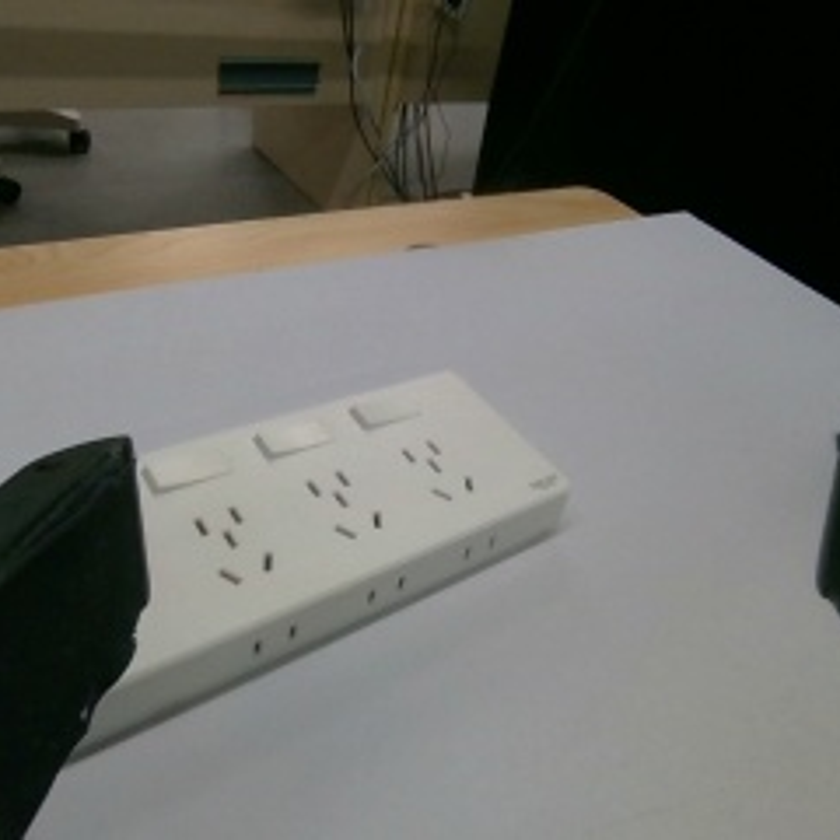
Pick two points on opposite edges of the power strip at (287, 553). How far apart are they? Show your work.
Real size: about 8.8 cm
Opposite edges: (231, 433), (328, 639)
Size in pixels = sqrt((328 - 231)^2 + (639 - 433)^2) = 228 px
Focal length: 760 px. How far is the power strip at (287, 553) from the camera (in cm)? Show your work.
Distance = focal length * real size / size in pixels = 760 * 8.8 / 228 = 29.3 cm
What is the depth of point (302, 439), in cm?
30.0
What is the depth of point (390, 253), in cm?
49.2
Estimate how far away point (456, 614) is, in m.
0.283
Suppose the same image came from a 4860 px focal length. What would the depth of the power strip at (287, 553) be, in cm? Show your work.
Distance = focal length * real size / size in pixels = 4860 * 8.8 / 228 = 187.6 cm
